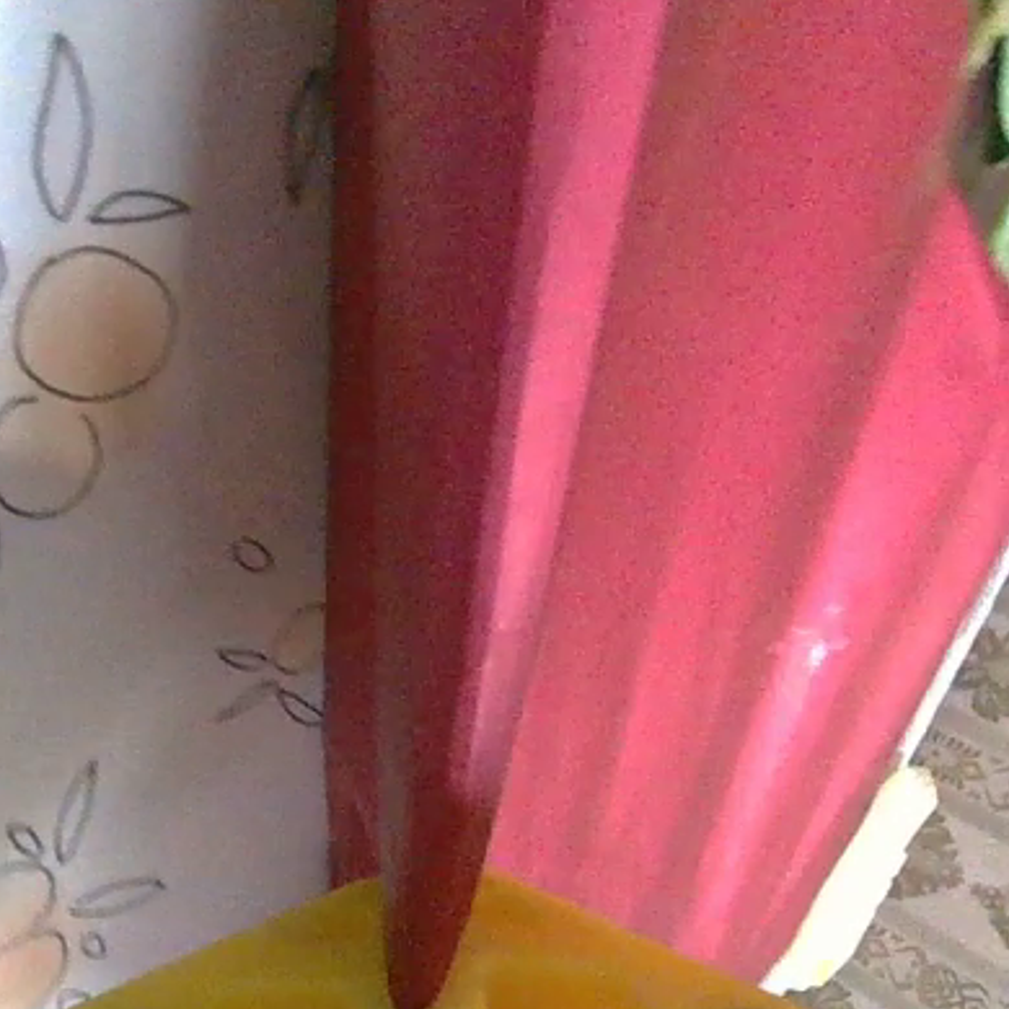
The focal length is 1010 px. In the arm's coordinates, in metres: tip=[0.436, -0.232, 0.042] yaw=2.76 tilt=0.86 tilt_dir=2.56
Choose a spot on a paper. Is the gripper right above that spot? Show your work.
Paper: at (673, 443)
Going straight down, the gripper lands at: (242, 789)
Offset right in the image ≈ 0.066 m
Offset up in the image ≈ 0.017 m
Image right, in the arm's axes = (cos(yaw), sin(yaw)) = (cos(2.76), sin(2.76)) = (-0.928, 0.372)
Image up, in the arm's axes = (-sin(yaw), cos(yaw)) = (-0.372, -0.928)
Move = offset right * image right + offset up * image up = 0.066 * (-0.928, 0.372) + 0.017 * (-0.372, -0.928) = (-0.068, 0.009) m
New position = tip + move = (0.436, -0.232) + (-0.068, 0.009) = (0.368, -0.223) m
Distance to move = sqrt((-0.068)^2 + 0.009^2) = 0.069 m
Lined up (within 0.02 m)? 0.069 >= 0.02, so no
